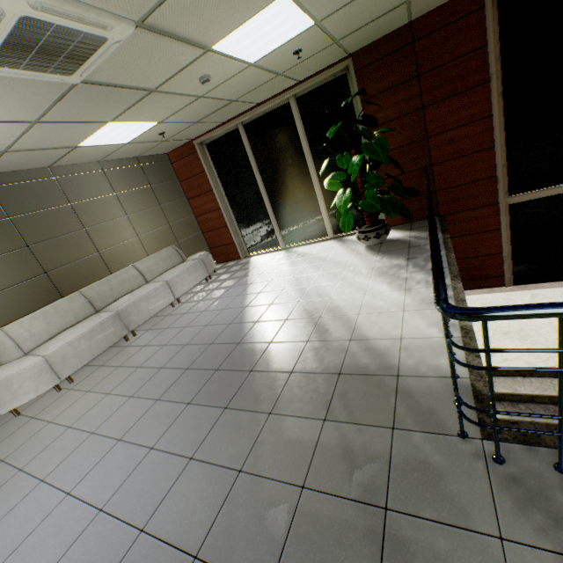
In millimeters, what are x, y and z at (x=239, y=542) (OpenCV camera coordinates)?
(-239, 1491, 1609)

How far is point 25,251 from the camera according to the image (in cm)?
470

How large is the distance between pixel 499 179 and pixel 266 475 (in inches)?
234

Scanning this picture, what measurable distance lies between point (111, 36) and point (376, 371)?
3562 millimetres

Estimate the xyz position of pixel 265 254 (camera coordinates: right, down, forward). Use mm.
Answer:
(-444, -732, 7680)

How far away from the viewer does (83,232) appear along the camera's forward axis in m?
5.50

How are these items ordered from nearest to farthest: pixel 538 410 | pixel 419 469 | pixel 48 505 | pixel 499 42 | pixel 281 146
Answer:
pixel 419 469
pixel 48 505
pixel 538 410
pixel 499 42
pixel 281 146

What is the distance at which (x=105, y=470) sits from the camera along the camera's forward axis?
2461 millimetres

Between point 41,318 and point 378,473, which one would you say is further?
point 41,318

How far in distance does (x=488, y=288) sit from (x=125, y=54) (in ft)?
23.1

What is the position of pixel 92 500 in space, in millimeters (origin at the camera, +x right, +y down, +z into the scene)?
(-1481, 1722, 2209)

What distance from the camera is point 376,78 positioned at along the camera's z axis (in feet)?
16.7

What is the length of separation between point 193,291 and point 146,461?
4.63m

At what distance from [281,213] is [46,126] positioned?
15.5 ft

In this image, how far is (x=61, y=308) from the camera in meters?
4.88

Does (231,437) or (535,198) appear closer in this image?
(231,437)

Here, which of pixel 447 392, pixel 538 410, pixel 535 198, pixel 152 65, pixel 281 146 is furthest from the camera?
pixel 281 146

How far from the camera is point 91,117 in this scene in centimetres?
378

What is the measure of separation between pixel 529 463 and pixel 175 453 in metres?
2.42

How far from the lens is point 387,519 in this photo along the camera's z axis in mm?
1477

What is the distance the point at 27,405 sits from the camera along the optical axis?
4121 millimetres

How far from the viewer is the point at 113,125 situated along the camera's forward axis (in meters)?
4.31

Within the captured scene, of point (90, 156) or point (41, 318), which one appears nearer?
point (41, 318)
